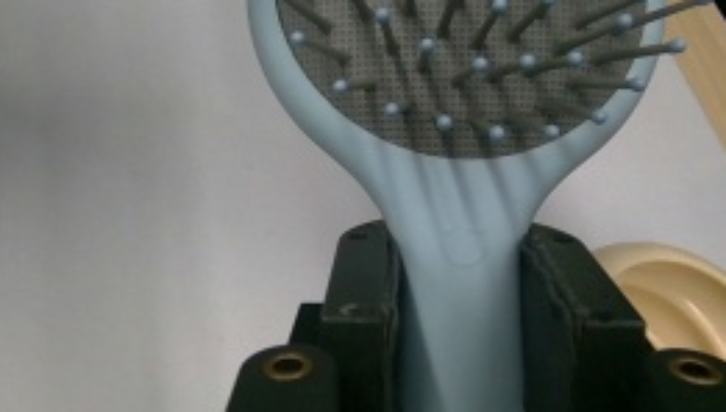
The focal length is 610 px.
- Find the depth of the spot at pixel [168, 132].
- 322mm.
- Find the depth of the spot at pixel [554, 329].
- 76mm.
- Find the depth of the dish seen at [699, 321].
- 231mm.
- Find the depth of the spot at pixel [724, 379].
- 65mm.
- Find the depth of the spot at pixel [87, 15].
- 348mm.
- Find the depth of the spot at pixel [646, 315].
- 235mm.
